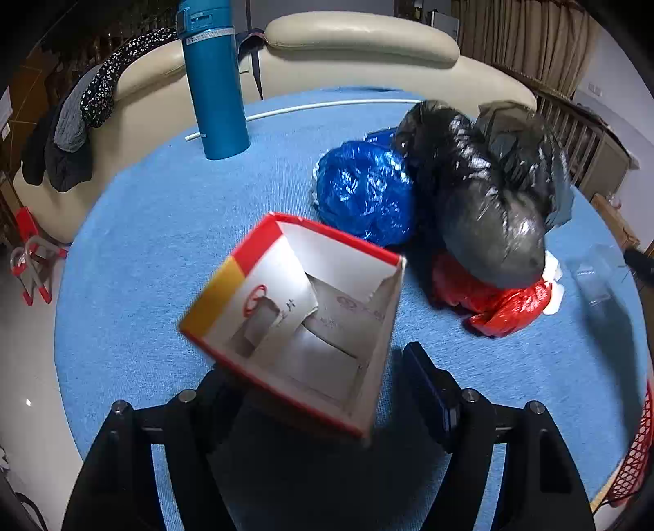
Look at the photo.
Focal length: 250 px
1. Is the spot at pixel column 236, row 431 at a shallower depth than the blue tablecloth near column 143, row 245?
yes
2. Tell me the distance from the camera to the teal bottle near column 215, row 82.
21.5 centimeters
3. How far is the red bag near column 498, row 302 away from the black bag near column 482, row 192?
6.2 centimeters
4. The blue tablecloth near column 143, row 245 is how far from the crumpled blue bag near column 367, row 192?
19.8 centimeters
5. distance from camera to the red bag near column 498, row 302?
11.2 centimeters
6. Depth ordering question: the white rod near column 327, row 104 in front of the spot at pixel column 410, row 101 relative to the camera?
yes
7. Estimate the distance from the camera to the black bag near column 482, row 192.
8.4 centimeters
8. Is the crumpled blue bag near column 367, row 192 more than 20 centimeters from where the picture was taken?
no
